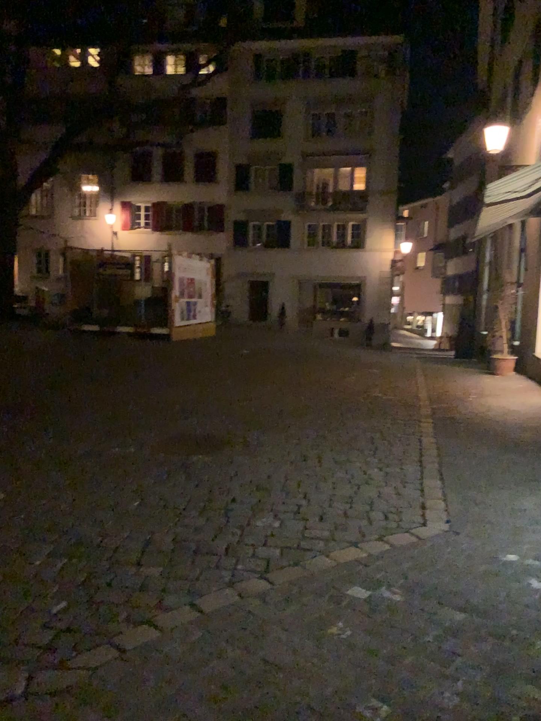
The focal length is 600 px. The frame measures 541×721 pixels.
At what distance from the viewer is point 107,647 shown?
7.93 feet

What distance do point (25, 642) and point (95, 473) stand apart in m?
2.09

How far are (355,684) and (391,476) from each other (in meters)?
2.44

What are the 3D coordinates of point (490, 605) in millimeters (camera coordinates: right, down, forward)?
(1003, 1149, 2717)

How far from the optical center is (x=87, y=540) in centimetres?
339

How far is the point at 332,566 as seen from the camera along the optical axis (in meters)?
3.12

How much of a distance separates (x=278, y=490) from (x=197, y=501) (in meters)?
0.60

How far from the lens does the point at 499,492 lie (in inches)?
164

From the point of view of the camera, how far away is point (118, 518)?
3.71 meters

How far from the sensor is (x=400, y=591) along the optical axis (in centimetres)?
285

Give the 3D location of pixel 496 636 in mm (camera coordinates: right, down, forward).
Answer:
(940, 1178, 2482)

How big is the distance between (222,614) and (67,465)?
2.43m

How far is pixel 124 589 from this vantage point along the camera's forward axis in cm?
288

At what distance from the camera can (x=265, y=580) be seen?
2.96 metres

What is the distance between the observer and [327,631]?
2.53 meters

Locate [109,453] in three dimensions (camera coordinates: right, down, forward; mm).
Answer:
(-1329, 841, 4984)
